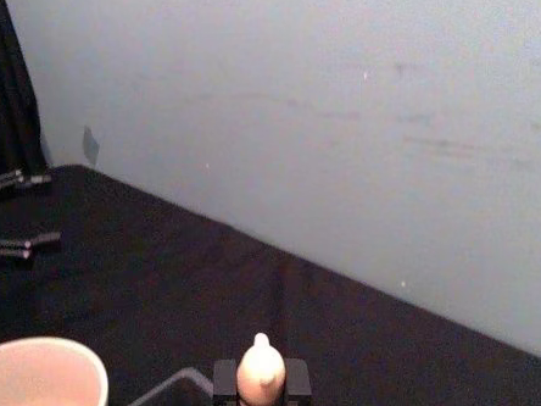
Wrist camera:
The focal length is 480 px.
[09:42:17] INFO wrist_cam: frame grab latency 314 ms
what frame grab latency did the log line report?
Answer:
the log reported a frame grab latency of 314 ms.
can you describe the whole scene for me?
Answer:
a dark cloth-covered surface runs up against a plain grayish wall. there's a pale pinkish cup partly in view at the bottom left, and some black objects over at the left edge. at the bottom center, a pale rounded thing with a narrow tip sits between dark gripper-like parts.
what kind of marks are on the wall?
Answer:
it has faint dark scuffs and smudges, plus a few tiny pale specks.
I'd like the distance from the camera to the point near (x=261, y=373).
Answer:
14.5 centimetres.
Distance between pixel (x=217, y=5) and the point near (x=261, y=373) please
Answer:
46.4 centimetres.
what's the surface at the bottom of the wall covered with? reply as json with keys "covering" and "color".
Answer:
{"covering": "cloth", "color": "black"}
